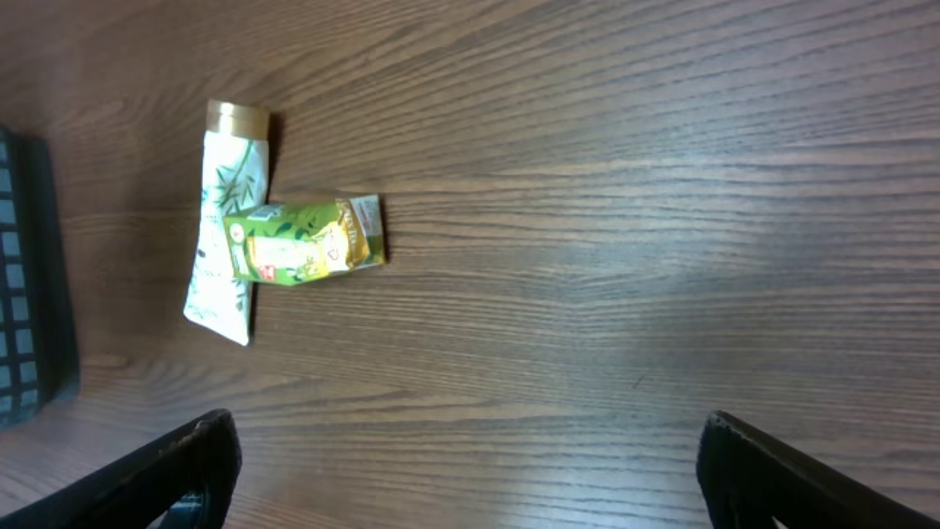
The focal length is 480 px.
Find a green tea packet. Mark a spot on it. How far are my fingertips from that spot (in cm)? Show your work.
Where the fingertips would meet: at (464, 437), depth ≈ 9.5 cm
Green tea packet: at (298, 243), depth ≈ 35.4 cm
Ahead = object depth - fingertip depth = 35.4 - 9.5 = 25.9 cm
Right of the fingertips ≈ -12.4 cm
Down from the fingertips ≈ -4.9 cm
Total distance = √(ahead² + right² + down²) = √(25.9² + (-12.4)² + (-4.9)²) = 29.1 cm
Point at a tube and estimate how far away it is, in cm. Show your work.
Location: (216, 309)
Edges: (215, 331), (242, 106)
Span in pixels = √((242 - 215)² + (331 - 106)²) = 227 px
Actual span ≈ 20.6 cm
Distance from the camera = focal length × actual span / span in pixels = 480 × 20.6 / 227 = 43.6 cm
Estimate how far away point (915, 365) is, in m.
0.24
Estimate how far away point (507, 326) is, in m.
0.34
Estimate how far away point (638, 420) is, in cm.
30.3
